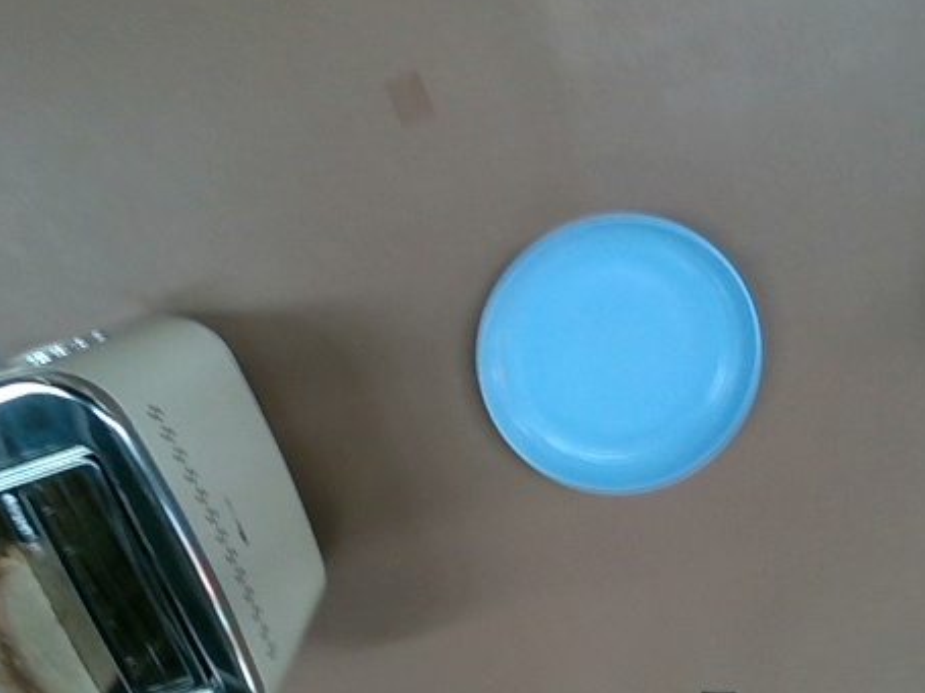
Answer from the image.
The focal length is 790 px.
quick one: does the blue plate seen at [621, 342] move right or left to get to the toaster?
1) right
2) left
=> 2)
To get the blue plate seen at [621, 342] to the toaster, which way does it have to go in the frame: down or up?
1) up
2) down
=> 2)
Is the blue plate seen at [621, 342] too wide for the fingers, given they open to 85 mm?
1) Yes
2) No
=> 1)
